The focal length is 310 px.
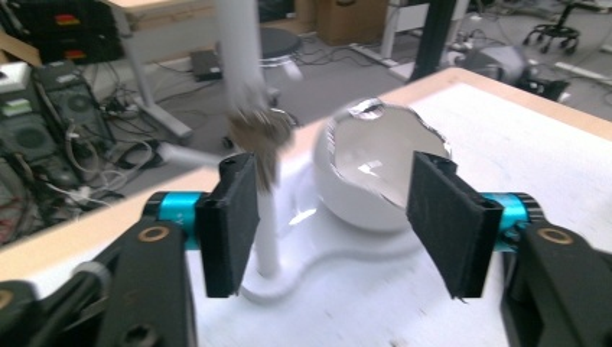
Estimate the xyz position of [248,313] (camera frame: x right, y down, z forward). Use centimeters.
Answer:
(-4.9, 11.9, 26.8)

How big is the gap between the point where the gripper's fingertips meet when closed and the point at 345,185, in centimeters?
15.4

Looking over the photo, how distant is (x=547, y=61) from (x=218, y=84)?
2.396 metres

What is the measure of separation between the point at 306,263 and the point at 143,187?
4.004ft

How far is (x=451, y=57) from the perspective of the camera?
222.8cm

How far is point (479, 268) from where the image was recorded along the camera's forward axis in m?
0.075

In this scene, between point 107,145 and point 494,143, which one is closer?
point 494,143

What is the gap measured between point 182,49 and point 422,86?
1461 millimetres

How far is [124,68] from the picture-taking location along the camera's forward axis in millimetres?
2181

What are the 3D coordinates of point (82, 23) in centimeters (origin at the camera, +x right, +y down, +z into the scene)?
(-148.9, -99.8, 207.1)

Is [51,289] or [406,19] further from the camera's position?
[406,19]

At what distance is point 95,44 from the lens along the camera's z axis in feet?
7.133

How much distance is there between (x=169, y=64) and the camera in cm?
221.9

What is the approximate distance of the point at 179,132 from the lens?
4.922 ft

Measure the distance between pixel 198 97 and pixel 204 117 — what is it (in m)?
0.247

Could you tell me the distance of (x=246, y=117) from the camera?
0.548 feet

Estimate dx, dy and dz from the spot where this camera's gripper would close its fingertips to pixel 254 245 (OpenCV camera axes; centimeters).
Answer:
(-5.2, 5.1, 14.4)

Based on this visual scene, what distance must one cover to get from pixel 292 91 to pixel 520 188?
5.400 feet

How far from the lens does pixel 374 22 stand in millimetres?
2484

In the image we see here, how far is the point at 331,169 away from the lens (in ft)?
0.890

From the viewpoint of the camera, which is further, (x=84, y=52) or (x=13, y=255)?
(x=84, y=52)

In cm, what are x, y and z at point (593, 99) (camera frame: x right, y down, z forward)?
(175.9, -45.6, 190.3)

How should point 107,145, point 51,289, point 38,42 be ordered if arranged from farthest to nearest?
1. point 38,42
2. point 107,145
3. point 51,289

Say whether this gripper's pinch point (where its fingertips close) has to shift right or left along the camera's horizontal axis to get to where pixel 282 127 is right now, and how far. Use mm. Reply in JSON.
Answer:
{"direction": "left", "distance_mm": 23}

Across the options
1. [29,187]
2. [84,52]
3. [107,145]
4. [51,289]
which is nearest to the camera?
[51,289]

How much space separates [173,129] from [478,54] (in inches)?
67.70

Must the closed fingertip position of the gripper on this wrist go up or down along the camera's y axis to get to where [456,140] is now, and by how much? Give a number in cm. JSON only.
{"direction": "up", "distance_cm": 5.6}
